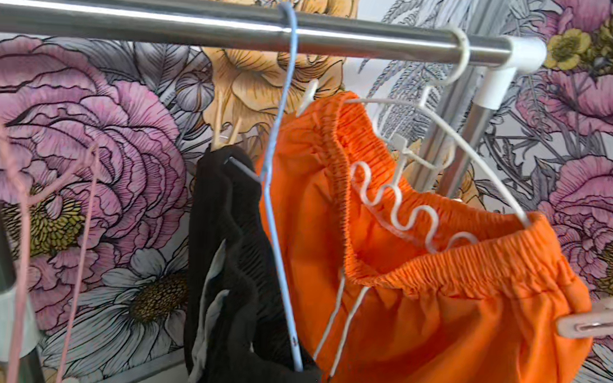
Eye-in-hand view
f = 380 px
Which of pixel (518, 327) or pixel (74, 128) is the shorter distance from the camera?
That would be pixel (518, 327).
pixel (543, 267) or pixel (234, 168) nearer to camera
Pretty sure it's pixel (543, 267).
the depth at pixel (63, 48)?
Roughly 35 centimeters from the viewpoint.
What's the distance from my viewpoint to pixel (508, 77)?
35 centimeters, roughly.
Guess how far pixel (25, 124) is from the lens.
About 36 centimeters from the camera.
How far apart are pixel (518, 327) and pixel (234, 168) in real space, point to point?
Roughly 25 centimeters in a straight line.
